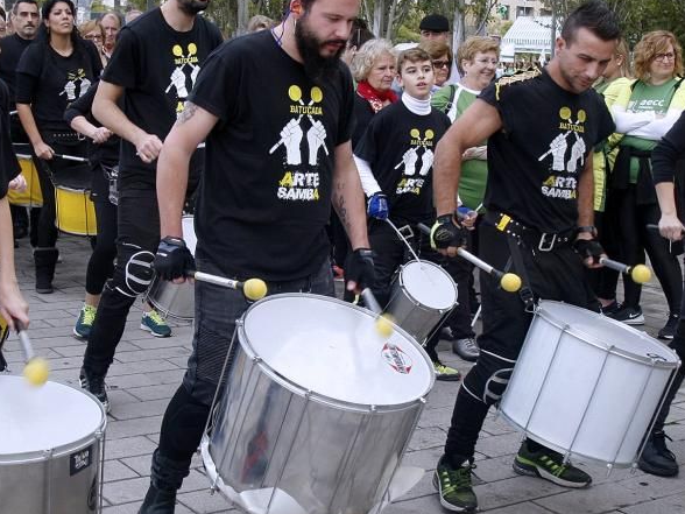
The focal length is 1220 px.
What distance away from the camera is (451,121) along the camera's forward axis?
25.0ft

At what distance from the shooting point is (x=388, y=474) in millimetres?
3652

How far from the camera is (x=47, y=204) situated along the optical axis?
8.73 metres

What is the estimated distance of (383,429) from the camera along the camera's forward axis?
3.51m

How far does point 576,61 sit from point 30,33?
6.32 metres

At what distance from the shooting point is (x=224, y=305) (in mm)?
4074

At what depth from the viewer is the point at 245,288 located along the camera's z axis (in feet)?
12.3

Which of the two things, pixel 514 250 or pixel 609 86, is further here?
pixel 609 86

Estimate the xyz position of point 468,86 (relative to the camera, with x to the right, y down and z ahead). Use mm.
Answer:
(820, -1105, 7934)

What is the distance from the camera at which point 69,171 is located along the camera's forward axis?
337 inches

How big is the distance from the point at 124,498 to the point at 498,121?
2103 mm

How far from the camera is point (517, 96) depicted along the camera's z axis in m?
4.87

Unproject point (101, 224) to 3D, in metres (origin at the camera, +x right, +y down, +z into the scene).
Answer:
(-1.34, -0.18, 6.75)

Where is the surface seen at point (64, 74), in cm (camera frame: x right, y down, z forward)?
(-199, -131, 870)

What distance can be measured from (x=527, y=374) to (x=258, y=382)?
4.84 ft

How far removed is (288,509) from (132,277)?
61.8 inches

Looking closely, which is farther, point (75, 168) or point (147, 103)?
point (75, 168)

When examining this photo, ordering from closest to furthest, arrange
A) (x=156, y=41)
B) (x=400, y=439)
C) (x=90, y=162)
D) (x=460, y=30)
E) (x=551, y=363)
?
(x=400, y=439) < (x=551, y=363) < (x=156, y=41) < (x=90, y=162) < (x=460, y=30)

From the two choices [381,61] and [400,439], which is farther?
[381,61]

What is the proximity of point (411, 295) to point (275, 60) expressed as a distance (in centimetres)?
219

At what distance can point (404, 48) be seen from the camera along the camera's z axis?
23.8 feet

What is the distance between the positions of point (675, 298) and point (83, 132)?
155 inches

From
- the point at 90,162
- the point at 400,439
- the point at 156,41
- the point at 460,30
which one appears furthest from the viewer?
the point at 460,30
